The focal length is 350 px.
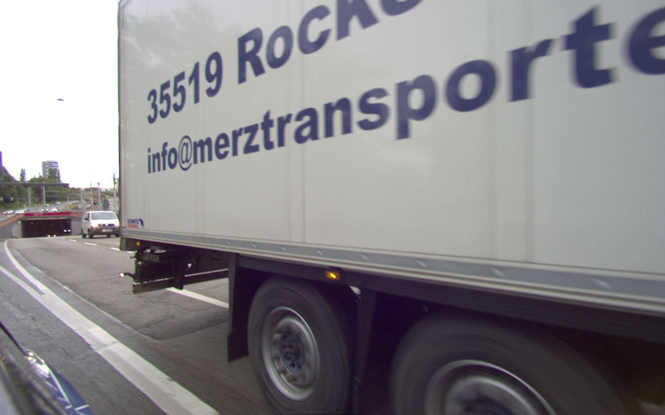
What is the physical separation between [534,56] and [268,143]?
1.37 m

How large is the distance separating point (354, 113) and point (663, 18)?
1170 millimetres

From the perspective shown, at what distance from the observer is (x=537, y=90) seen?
128 centimetres

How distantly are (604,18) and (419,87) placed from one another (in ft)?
2.12

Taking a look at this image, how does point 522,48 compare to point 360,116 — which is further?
point 360,116

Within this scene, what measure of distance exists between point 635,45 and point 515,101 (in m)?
0.36

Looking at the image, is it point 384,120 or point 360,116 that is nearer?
point 384,120

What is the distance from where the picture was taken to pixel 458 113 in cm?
149

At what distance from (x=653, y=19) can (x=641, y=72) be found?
153 millimetres

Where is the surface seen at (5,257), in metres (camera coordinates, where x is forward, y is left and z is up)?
(12.56, 11.68, -1.81)

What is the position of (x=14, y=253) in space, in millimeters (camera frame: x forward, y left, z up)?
(13681, 12405, -1829)

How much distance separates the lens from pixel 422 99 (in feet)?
4.64

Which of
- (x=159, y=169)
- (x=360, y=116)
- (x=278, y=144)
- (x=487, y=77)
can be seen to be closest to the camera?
(x=487, y=77)

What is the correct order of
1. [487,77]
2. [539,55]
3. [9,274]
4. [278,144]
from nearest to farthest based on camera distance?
[539,55] → [487,77] → [278,144] → [9,274]

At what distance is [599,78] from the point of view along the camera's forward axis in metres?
1.13

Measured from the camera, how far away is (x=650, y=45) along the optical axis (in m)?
1.05

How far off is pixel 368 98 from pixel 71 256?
533 inches

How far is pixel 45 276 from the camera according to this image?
7.85 meters

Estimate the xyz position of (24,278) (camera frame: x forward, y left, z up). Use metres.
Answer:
(7.69, 6.75, -1.57)

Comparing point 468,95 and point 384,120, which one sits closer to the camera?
point 468,95

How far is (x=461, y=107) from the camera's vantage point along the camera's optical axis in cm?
133

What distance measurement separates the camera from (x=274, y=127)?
2.19 metres

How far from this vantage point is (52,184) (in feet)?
127
